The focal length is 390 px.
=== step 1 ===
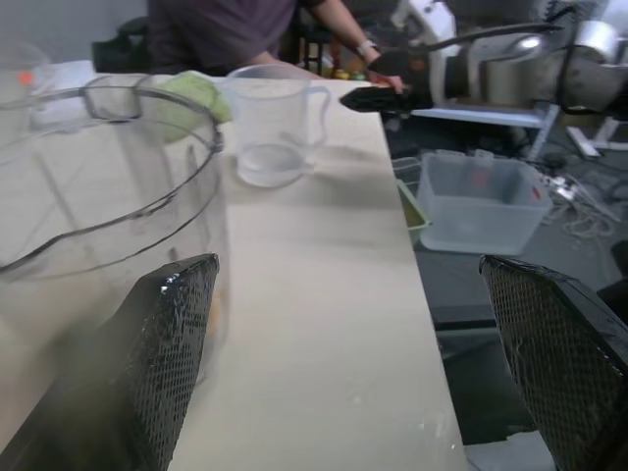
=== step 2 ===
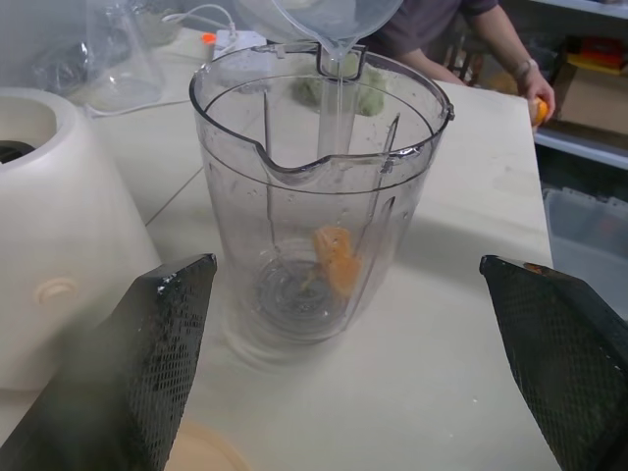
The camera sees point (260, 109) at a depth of 24 cm.
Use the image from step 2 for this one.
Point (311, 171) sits 15 cm from the camera.
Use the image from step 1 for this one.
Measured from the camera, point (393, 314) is 32 cm away.
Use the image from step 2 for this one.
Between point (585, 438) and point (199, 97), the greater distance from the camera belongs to point (199, 97).
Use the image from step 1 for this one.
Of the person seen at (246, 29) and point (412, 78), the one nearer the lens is point (412, 78).
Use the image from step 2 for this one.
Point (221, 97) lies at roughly 21 cm from the camera.
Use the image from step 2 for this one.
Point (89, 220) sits 21 cm from the camera.
